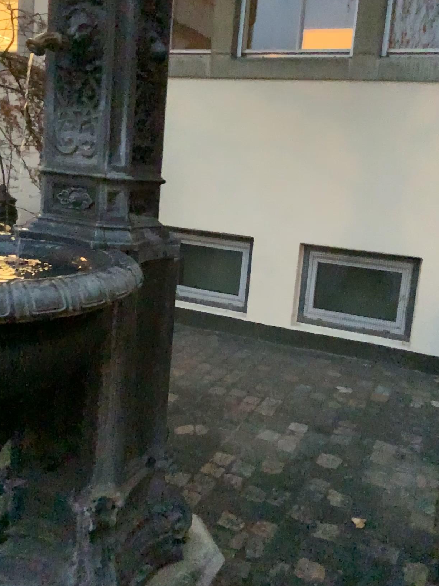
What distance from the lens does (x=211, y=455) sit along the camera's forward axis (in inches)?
95.0

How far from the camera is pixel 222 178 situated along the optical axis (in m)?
3.85

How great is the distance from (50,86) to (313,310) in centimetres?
274

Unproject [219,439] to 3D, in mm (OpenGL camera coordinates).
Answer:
(0, -645, -2549)

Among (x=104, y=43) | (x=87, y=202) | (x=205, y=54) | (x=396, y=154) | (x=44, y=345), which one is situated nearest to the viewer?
(x=44, y=345)

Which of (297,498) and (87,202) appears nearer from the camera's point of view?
(87,202)

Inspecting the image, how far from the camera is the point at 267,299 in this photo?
3.87 m

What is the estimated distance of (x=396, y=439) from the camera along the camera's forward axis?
2.63 meters

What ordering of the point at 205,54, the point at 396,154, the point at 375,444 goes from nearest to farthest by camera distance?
the point at 375,444 → the point at 396,154 → the point at 205,54

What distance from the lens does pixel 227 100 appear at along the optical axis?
3.75m

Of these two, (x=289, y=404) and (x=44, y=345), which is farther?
(x=289, y=404)

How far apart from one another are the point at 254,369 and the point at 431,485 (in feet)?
4.21

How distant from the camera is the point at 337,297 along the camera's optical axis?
379cm

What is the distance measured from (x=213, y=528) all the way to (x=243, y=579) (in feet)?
0.78

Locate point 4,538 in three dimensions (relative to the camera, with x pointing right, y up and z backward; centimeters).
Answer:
(-57, -65, -155)

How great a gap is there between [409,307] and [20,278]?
2958 millimetres

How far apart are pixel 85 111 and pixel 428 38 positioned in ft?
9.06

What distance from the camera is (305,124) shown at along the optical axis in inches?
141

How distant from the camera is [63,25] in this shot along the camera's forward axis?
4.34ft

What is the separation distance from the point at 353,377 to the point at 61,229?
7.75ft

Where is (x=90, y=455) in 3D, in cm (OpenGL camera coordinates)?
(-32, -41, -145)

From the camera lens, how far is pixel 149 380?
1.57 m

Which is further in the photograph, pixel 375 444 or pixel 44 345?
pixel 375 444
